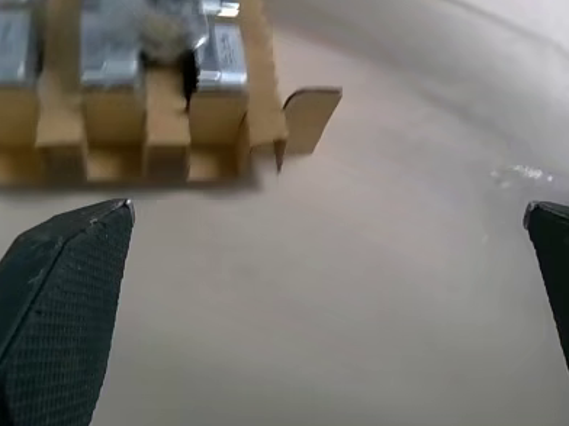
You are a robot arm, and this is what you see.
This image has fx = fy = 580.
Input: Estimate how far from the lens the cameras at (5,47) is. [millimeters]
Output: ~218mm.
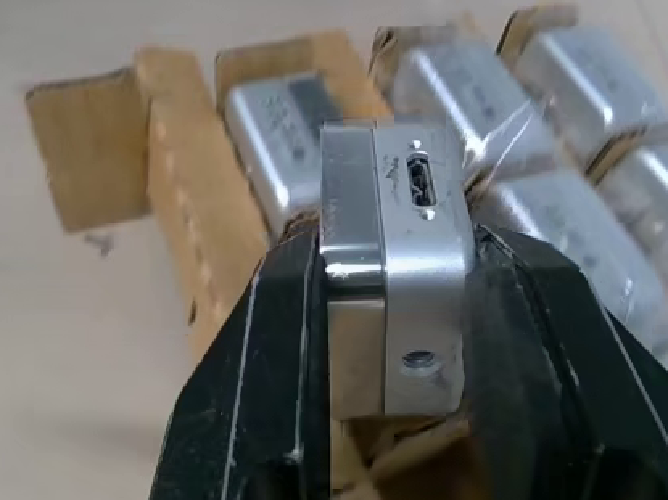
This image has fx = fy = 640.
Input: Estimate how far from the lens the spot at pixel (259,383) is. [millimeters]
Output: ~66mm.
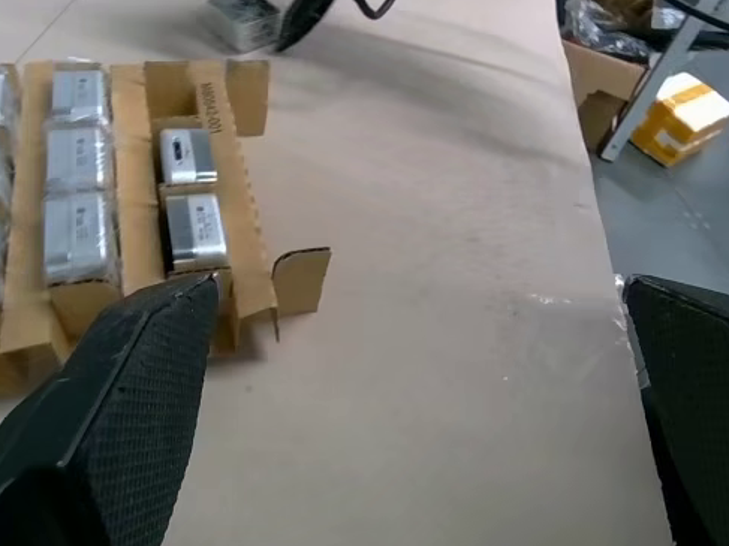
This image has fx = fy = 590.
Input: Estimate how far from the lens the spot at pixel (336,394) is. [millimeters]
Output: ~276mm.
